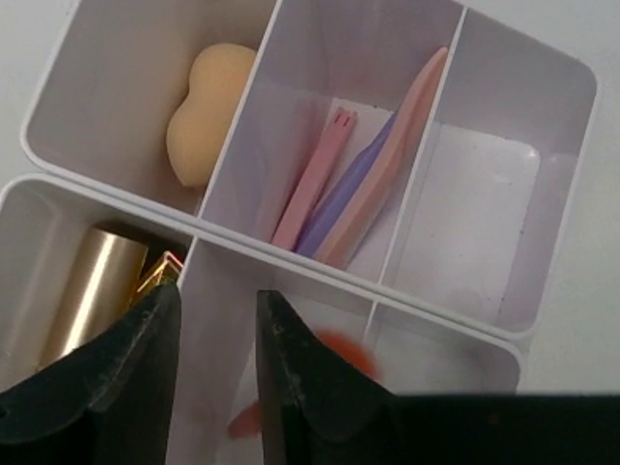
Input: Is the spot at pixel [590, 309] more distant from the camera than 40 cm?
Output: no
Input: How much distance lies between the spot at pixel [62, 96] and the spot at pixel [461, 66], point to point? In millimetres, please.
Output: 139
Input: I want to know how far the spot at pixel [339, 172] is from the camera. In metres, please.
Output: 0.275
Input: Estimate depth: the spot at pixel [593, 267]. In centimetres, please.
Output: 26.3
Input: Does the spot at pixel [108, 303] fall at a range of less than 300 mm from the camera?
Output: yes
